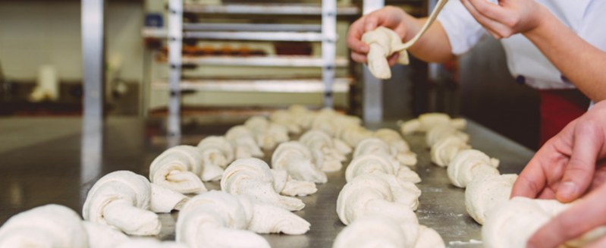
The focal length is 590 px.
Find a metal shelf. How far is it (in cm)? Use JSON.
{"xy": [261, 85], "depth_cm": 176.8}
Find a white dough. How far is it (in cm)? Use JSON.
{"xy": [122, 203], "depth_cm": 56.3}
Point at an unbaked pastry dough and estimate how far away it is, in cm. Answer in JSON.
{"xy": [262, 183], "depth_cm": 61.6}
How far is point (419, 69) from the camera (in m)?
1.90
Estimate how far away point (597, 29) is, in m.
0.77
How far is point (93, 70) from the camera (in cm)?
146.7
